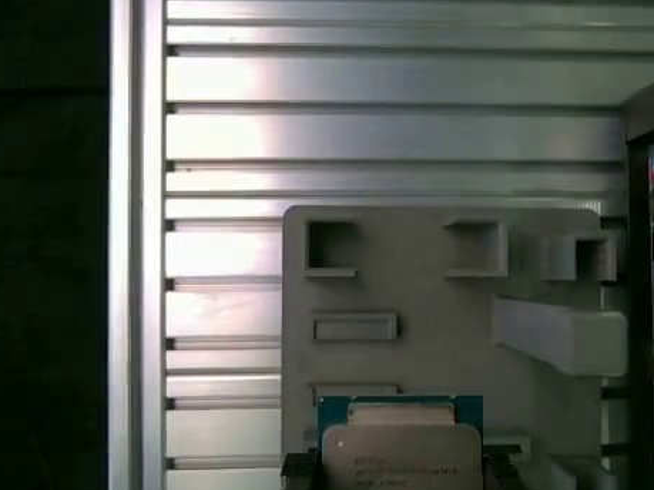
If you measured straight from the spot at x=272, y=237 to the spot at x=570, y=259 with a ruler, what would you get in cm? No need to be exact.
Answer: 19
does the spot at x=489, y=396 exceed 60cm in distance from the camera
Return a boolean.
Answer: false
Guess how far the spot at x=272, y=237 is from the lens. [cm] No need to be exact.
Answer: 39
